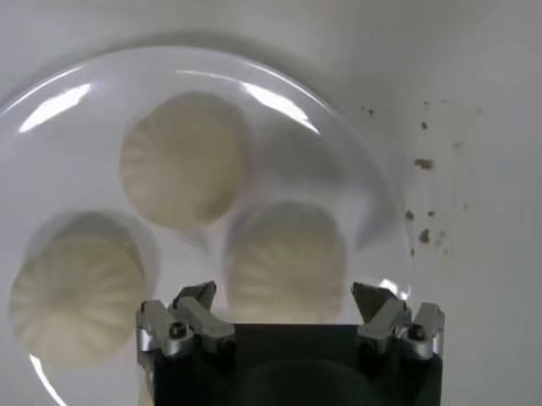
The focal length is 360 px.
Point 10,120 or point 459,367, farther from camera?

Point 459,367

Check whether the distance from the camera to point 272,98 is below 20 in. Reply YES or NO.

YES

Give the 3D distance separating point 16,237 and point 10,120. Report lengths in inches.

Roughly 2.9 in

Quick sanity check: point 41,259 more than 19 in out from the camera? Reply YES or NO.

NO

Could you estimate how far point 269,142 is from the camera in inches?

Roughly 10.0 in

What's the camera's distance to point 16,237 in inches?

Roughly 9.1 in

does point 33,39 sit further than 5.8 in away from the lens
Reply YES or NO.

YES

Please estimate how far point 459,367 lies from point 41,259. Report lengths in inches.

Roughly 12.0 in

